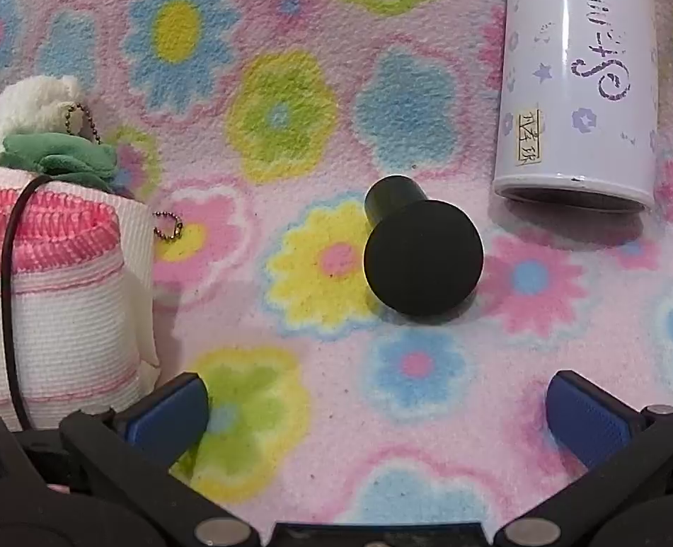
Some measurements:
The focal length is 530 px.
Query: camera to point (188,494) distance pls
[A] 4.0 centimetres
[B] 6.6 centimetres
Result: B
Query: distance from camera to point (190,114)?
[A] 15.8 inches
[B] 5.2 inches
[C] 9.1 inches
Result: C
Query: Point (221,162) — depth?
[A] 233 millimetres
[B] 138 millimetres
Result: A
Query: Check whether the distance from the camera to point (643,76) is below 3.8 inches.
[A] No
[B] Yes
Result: A
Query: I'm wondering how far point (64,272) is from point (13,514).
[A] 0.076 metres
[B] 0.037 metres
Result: A
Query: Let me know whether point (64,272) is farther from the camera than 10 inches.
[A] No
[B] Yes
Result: A
